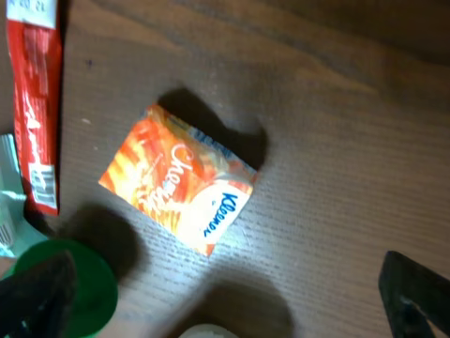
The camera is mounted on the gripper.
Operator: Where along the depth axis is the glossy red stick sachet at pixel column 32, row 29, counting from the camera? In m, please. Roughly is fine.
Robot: 0.16 metres or so.
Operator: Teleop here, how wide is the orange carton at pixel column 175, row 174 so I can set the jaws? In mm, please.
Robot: That'd be about 68 millimetres.
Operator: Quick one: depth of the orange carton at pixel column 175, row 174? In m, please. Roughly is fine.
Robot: Looks like 0.15 metres.
